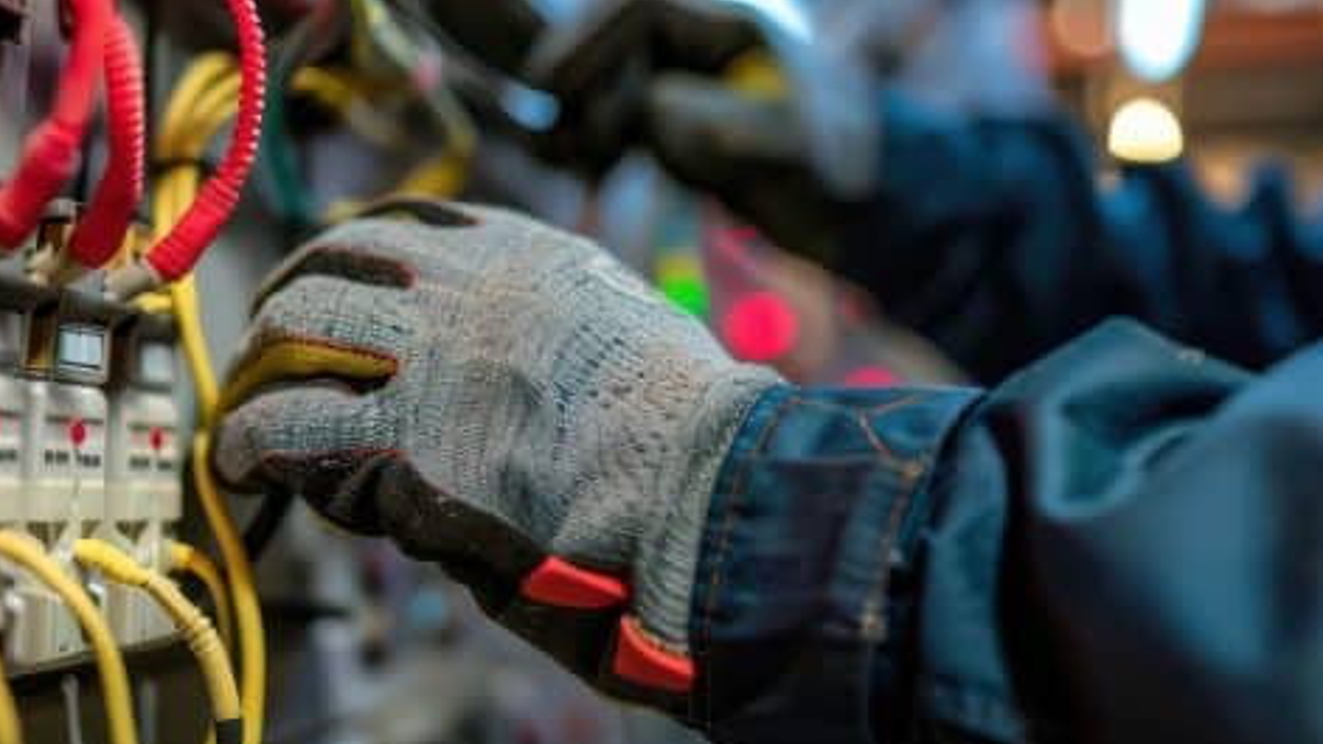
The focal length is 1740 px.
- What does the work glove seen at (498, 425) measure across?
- 9.9cm
